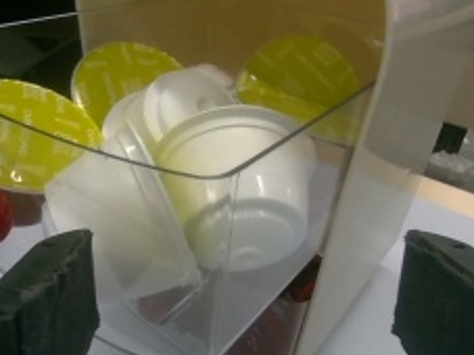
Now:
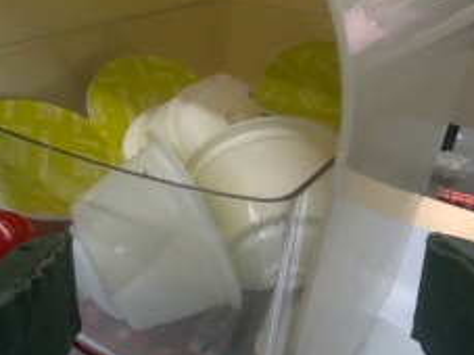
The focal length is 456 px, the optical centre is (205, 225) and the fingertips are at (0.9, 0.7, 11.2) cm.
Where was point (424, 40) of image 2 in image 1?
[430, 28]
